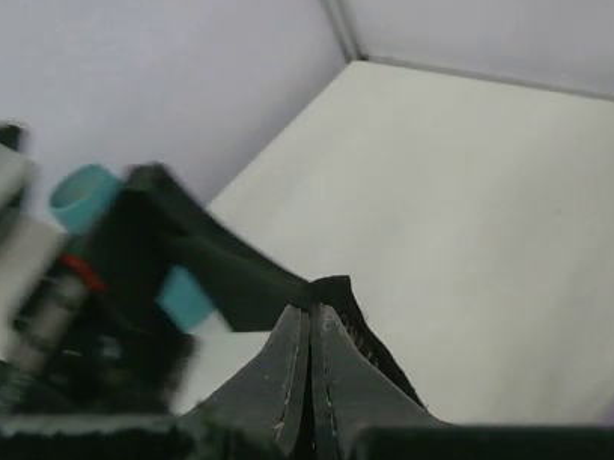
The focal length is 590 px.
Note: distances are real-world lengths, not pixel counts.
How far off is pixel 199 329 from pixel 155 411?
17.72 inches

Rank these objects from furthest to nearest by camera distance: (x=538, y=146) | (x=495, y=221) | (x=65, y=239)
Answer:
(x=538, y=146) > (x=495, y=221) > (x=65, y=239)

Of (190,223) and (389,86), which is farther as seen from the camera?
(389,86)

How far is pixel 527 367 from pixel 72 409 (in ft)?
1.35

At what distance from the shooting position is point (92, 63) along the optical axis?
736 mm

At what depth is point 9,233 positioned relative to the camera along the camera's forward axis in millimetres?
216

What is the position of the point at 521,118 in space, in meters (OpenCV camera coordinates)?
(0.265, -0.138, 0.727)

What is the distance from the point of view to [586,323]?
51.6cm

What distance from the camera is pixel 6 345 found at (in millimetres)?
214

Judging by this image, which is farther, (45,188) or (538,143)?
(45,188)

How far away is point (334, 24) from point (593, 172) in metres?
0.50

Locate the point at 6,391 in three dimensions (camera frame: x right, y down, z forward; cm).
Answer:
(-10.9, 5.9, 21.2)

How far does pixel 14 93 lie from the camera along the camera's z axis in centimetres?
68.8

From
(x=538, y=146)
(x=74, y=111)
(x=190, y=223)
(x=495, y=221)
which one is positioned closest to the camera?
(x=190, y=223)

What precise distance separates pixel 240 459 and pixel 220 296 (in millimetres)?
254

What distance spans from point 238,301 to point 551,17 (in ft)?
1.92

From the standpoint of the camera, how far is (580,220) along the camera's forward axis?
0.59m

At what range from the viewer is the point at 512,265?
1.933 ft

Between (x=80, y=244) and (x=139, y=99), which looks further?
(x=139, y=99)

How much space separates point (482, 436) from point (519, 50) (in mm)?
806

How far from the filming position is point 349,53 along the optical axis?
0.99m

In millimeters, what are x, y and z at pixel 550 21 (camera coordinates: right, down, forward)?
(286, -245, 694)

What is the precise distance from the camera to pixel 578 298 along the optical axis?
0.54m
